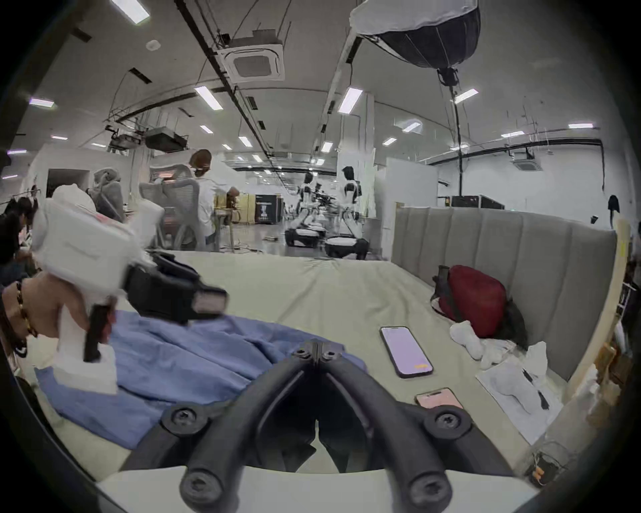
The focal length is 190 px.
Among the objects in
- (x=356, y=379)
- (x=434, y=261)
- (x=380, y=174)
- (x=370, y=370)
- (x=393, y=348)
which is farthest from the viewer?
(x=380, y=174)

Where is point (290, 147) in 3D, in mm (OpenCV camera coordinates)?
(-1285, -4677, 7224)

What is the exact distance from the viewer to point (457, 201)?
3.319 m

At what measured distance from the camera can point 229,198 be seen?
1.934 meters

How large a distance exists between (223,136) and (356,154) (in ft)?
16.435

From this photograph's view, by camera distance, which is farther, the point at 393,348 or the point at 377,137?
the point at 377,137

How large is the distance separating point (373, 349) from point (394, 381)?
0.095 m

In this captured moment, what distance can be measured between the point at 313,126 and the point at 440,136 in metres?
5.046

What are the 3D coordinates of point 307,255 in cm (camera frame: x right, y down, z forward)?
(-21.3, -1.3, 318.6)

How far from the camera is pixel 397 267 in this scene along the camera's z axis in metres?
1.008

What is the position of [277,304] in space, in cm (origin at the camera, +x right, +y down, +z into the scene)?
(-12.7, 13.9, 53.7)

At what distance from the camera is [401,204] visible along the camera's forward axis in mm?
1070

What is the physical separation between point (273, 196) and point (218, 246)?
5.879 m

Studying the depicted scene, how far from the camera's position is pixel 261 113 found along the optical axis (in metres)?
5.618

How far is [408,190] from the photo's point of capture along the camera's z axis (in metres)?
2.819

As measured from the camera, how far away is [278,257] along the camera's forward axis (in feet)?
3.515

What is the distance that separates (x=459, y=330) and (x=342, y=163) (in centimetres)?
589.7

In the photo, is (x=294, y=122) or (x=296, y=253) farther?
(x=294, y=122)

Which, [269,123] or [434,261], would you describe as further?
[269,123]

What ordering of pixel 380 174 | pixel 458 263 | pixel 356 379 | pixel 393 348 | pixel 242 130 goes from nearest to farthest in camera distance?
1. pixel 356 379
2. pixel 393 348
3. pixel 458 263
4. pixel 380 174
5. pixel 242 130

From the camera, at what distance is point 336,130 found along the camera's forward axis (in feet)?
18.997

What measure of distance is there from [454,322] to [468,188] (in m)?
6.941

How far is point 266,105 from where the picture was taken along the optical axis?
16.926 ft
